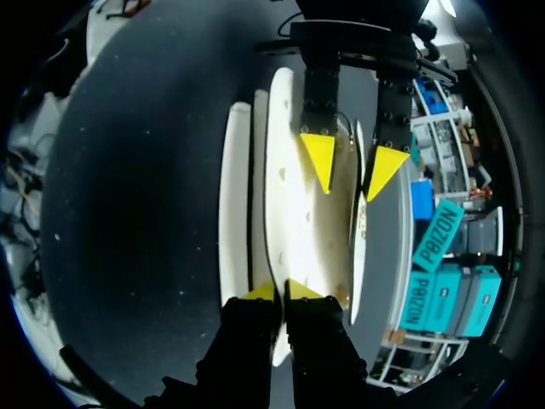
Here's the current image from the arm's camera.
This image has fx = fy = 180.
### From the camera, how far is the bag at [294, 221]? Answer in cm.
12.8cm

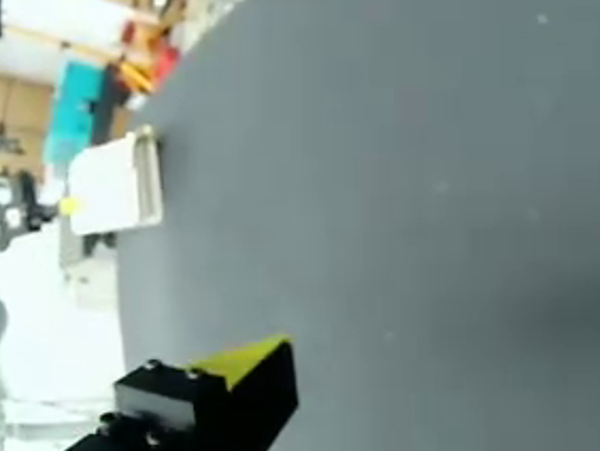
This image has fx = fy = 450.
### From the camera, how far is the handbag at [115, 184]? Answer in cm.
70.0cm

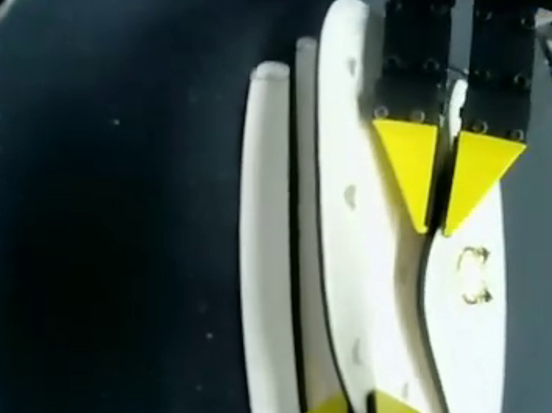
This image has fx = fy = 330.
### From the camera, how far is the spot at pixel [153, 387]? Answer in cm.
10.4cm

